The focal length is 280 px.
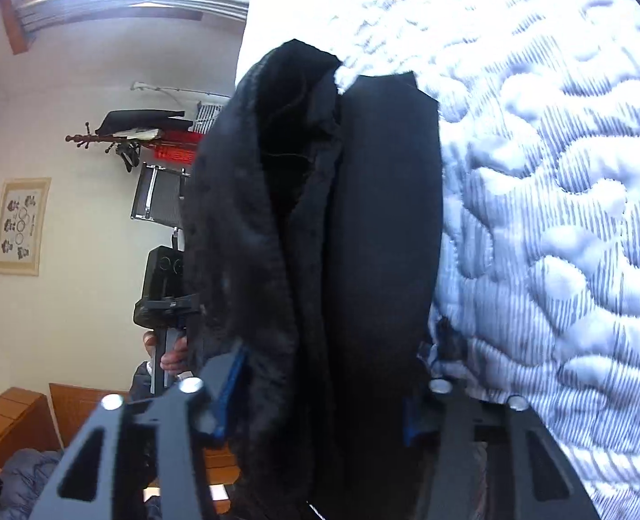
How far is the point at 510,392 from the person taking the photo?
0.272ft

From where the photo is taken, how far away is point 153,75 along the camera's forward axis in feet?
5.79

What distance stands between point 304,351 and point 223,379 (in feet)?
0.11

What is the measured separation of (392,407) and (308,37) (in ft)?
1.27

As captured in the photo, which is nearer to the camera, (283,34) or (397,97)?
(397,97)

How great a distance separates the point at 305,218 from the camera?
10.2cm

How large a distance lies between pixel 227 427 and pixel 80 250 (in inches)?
100.70

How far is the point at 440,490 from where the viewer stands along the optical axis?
0.127 feet

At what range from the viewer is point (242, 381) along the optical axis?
94 millimetres

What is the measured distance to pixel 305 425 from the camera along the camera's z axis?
4.11 inches

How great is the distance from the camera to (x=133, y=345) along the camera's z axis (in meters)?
1.92

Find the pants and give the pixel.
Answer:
(374,276)

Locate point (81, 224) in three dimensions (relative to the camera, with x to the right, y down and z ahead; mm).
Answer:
(-1988, -311, 1682)

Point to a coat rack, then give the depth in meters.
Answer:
[124,140], 1.613 meters

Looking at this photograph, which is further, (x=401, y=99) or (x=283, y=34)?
(x=283, y=34)

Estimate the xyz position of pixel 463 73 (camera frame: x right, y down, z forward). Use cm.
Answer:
(6.7, -8.7, 9.6)

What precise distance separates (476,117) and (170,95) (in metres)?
2.79

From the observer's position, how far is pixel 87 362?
1694 mm

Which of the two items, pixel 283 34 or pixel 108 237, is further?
pixel 108 237
